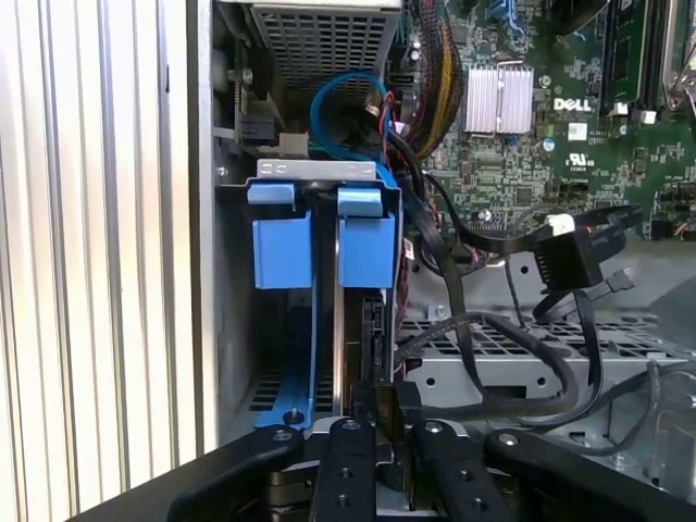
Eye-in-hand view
> Report the depth value at the disk seen at (363, 256). [inches] Round it. Answer in JSON.
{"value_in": 6}
> Can you estimate how far the surface at (84, 201) is from the disk seen at (363, 256) (inches)? Round it. Answer in JSON.
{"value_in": 10}
> From where this photo was taken, how far away is the surface at (598, 64) (inches)? Round it. Answer in JSON.
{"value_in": 11}
> Tell me the distance from the viewpoint to the surface at (487, 458). [inches] Round it. Answer in JSON.
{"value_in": 4}
> Given the surface at (491, 410) and the surface at (84, 54), return the one farther from the camera. Answer in JSON.
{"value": "surface at (84, 54)"}
> Please give distance of the surface at (506, 47) from the surface at (487, 458). [inches] Round it. Answer in JSON.
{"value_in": 11}
> Could you estimate how far the surface at (283, 98) is from the camera (inches)? Round it. Answer in JSON.
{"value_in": 9}
> Give the depth of the surface at (506, 47) relative to the camera. [inches] Round it. Answer in JSON.
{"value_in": 11}
